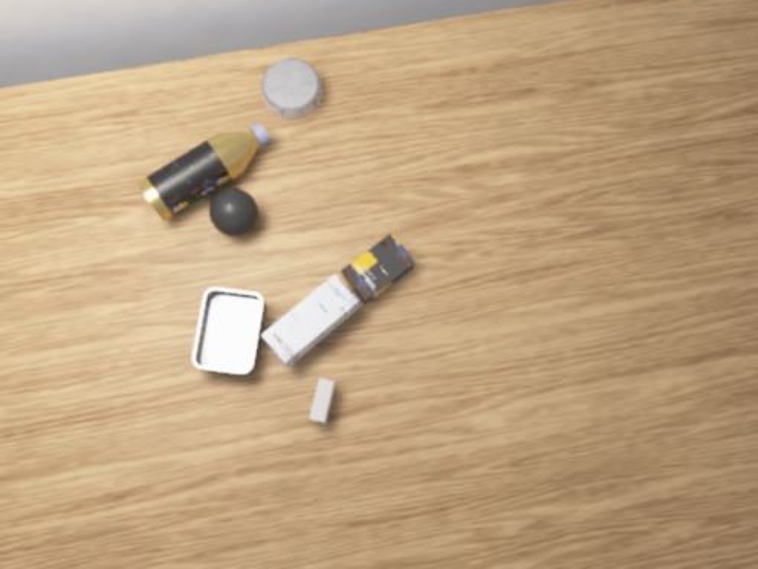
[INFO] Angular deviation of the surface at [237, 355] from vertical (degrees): 90
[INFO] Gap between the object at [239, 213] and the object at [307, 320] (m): 0.13
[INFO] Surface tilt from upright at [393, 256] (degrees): 90
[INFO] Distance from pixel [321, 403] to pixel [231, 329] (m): 0.17
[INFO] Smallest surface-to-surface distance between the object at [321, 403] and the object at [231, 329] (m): 0.09
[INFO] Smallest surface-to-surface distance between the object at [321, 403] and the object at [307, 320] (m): 0.04
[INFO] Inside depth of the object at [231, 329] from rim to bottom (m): 0.04
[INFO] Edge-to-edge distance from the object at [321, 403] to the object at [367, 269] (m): 0.12
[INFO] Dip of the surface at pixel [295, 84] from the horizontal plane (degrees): 0
